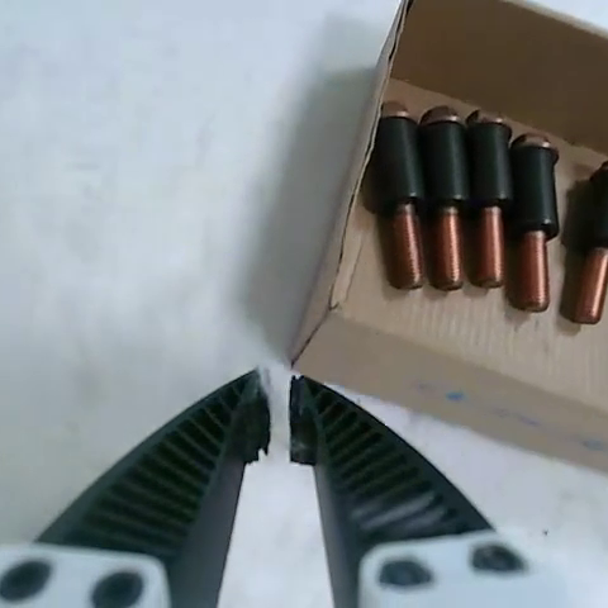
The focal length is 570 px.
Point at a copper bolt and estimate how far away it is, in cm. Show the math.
Position in the image: (595, 278)
Edge pixels: (585, 323), (602, 248)
Size in the image = √((602 − 585)² + (323 − 248)²) = 77 px
Real size ≈ 3.4 cm
Depth = focal length × real size / size in the image = 570 × 3.4 / 77 = 25.2 cm
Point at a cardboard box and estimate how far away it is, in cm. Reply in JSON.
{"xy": [490, 383], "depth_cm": 17.2}
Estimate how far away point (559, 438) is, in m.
0.196
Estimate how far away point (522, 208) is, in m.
0.233
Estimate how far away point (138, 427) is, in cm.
18.2
